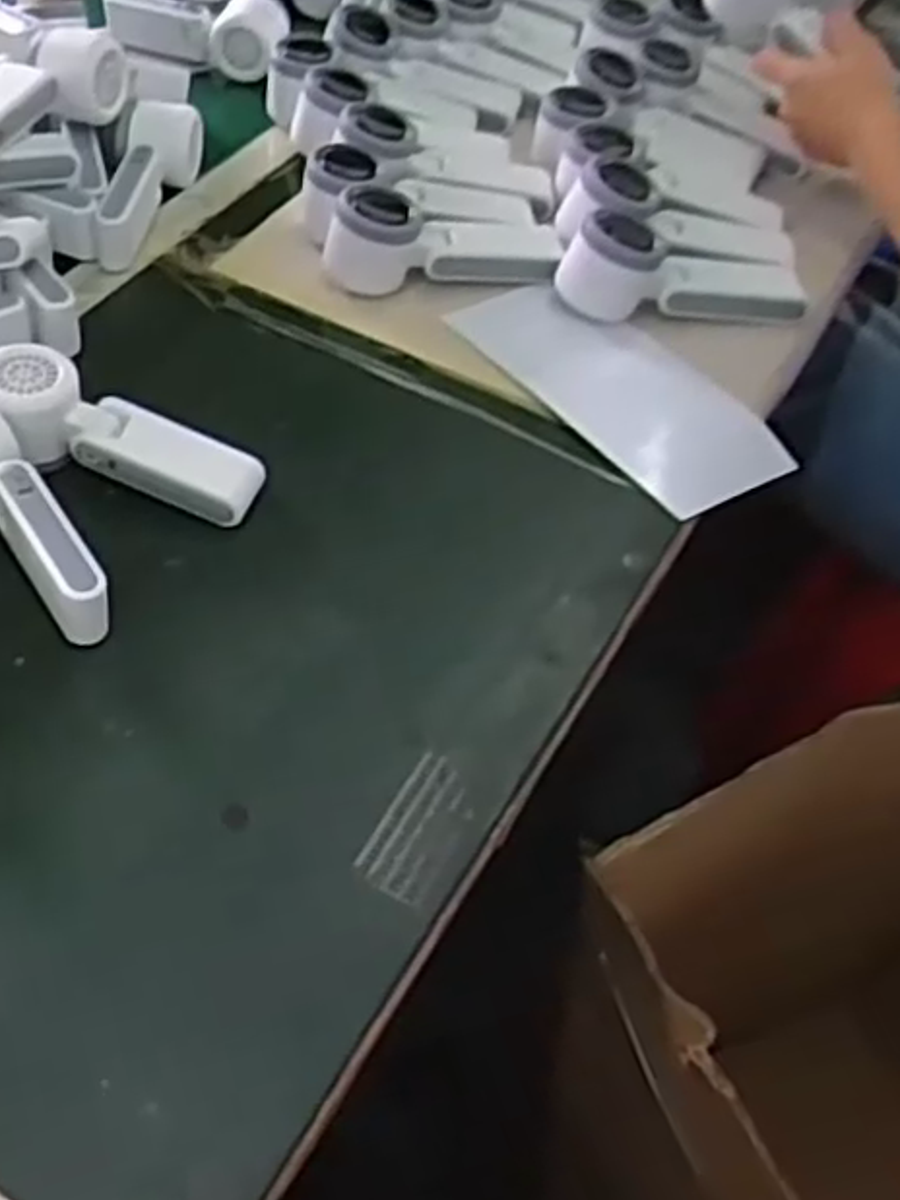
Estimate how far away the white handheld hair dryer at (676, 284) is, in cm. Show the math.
Endpoints: (570, 243), (800, 318)
True size ≈ 15.7 cm
Size in pixels = √((800 − 570)² + (318 − 243)²) = 242 px
Focal length ≈ 1180 px
Depth = focal length × true size ÷ size in pixels = 1180 × 15.7 ÷ 242 = 76.6 cm
